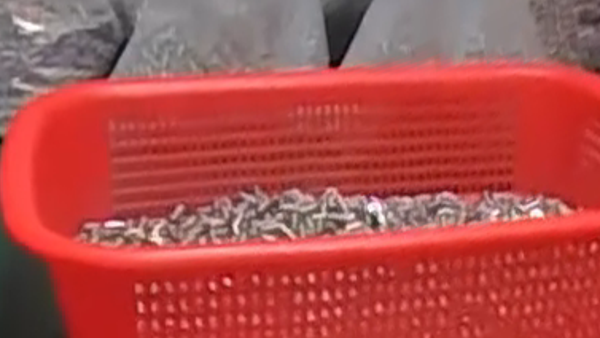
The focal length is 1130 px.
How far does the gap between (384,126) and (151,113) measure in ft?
0.380

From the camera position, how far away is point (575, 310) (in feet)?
1.379

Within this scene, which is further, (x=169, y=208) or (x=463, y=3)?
(x=463, y=3)

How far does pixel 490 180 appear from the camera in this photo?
1.940 feet

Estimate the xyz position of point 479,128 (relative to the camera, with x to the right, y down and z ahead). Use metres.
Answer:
(0.092, -0.021, 0.572)

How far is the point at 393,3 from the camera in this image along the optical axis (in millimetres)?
646

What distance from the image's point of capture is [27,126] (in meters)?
0.532

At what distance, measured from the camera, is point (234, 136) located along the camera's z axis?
1.836 feet

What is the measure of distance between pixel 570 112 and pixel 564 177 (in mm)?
40

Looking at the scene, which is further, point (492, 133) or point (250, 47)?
point (250, 47)

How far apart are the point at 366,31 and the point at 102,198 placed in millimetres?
198

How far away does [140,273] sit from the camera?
1.222 ft

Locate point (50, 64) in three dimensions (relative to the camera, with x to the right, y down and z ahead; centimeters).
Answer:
(-15.3, -6.4, 71.0)

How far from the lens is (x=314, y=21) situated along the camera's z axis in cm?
64.7

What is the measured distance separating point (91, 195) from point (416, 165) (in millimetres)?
164

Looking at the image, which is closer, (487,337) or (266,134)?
(487,337)

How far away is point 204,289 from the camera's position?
0.383m

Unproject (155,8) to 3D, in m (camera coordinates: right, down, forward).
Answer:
(-0.089, -0.099, 0.712)

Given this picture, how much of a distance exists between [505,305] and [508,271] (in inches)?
0.59

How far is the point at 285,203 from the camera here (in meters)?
0.521

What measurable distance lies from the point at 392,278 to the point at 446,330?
3.4 centimetres

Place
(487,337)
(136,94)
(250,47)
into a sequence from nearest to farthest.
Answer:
(487,337) → (136,94) → (250,47)

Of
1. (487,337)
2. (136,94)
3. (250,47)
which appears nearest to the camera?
(487,337)
